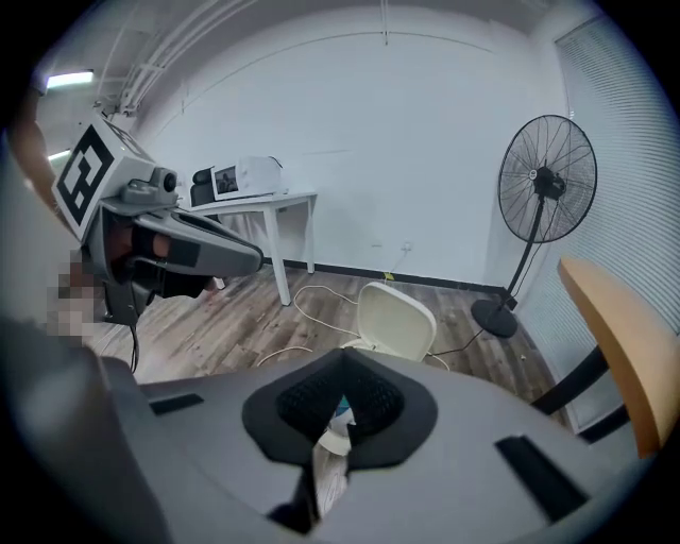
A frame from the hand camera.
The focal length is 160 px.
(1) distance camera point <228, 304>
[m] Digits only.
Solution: 1.21
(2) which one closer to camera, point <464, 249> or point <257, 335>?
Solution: point <257, 335>
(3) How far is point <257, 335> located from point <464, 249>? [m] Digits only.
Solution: 1.79
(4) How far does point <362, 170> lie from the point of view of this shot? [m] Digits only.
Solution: 1.17
